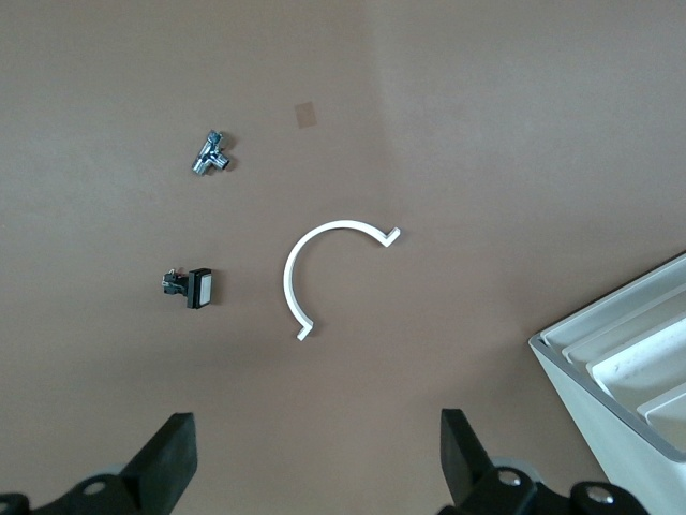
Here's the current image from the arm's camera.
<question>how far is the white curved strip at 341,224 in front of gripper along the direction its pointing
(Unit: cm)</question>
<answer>About 39.6 centimeters.</answer>
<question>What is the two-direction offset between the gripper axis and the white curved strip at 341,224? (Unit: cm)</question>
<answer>Right 0.3 centimeters / up 7.7 centimeters.</answer>
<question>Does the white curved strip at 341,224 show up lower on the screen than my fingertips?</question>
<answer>No.</answer>
